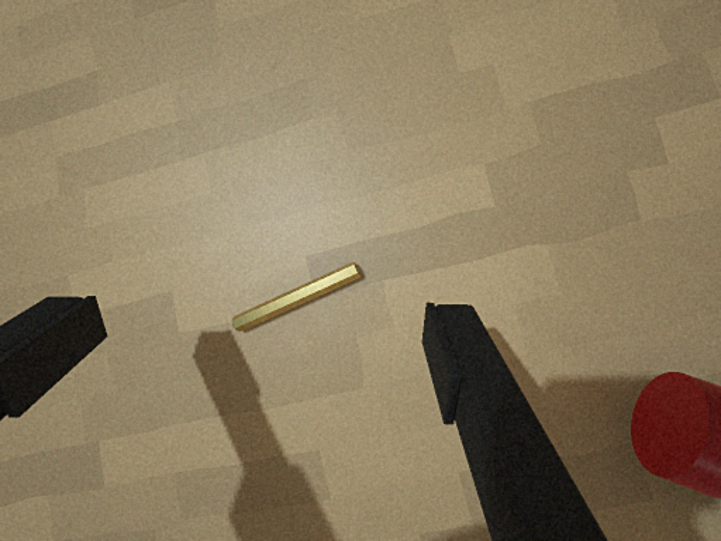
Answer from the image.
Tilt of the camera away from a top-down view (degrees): 10
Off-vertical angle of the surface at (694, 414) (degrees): 0
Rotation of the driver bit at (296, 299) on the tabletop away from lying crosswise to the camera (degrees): 24
